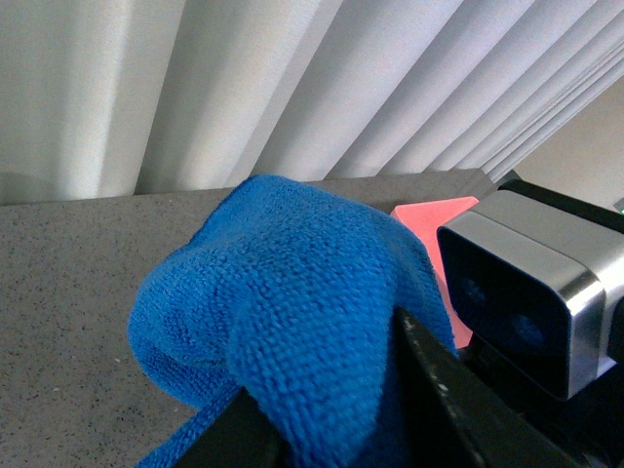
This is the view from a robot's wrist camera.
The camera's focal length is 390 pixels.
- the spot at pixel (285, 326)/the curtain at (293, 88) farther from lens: The curtain at (293, 88)
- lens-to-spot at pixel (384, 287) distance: 8cm
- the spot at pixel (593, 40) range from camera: 67cm
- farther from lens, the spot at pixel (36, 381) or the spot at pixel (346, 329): The spot at pixel (36, 381)
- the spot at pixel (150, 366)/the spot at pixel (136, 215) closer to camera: The spot at pixel (150, 366)
